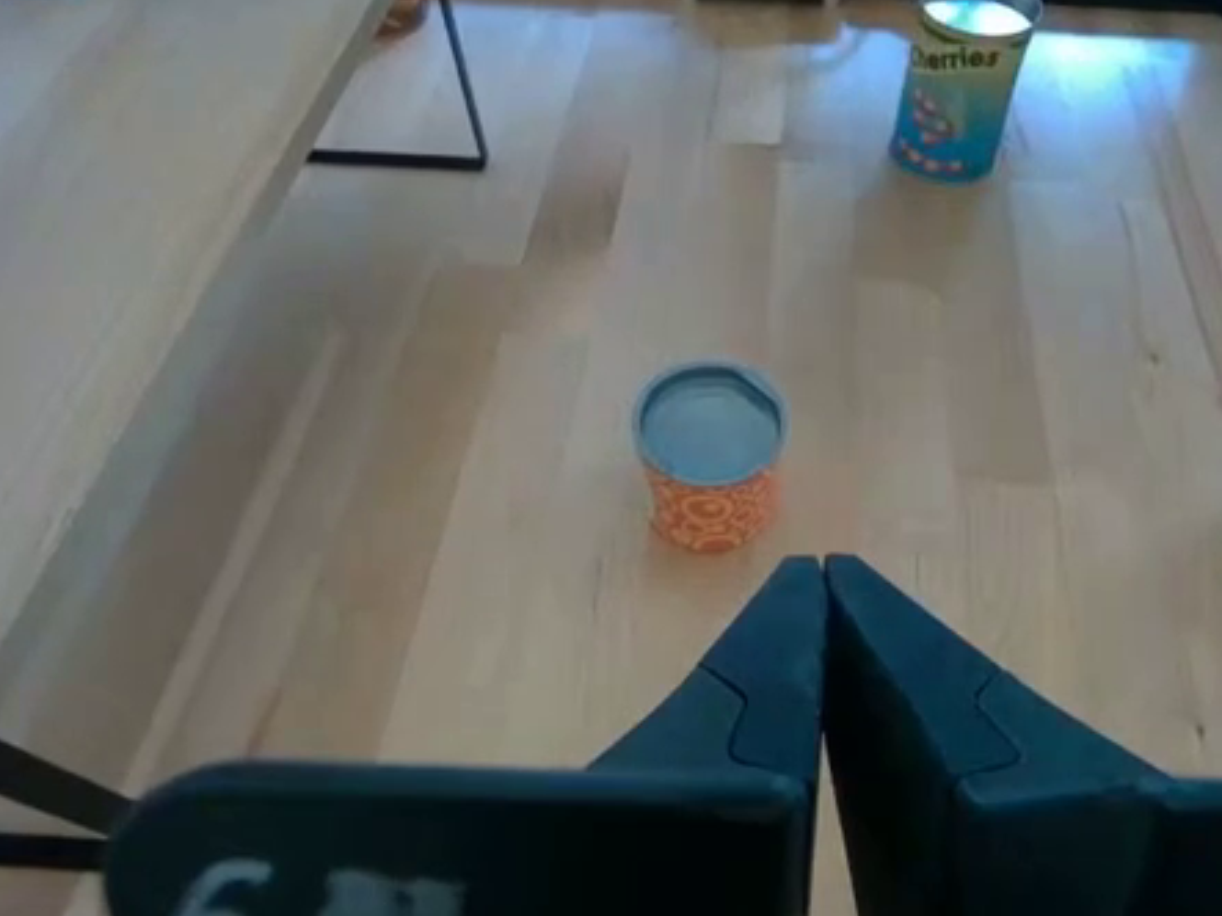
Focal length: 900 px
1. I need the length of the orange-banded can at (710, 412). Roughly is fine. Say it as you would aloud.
eight centimetres
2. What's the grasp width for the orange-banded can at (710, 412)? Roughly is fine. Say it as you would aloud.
six centimetres
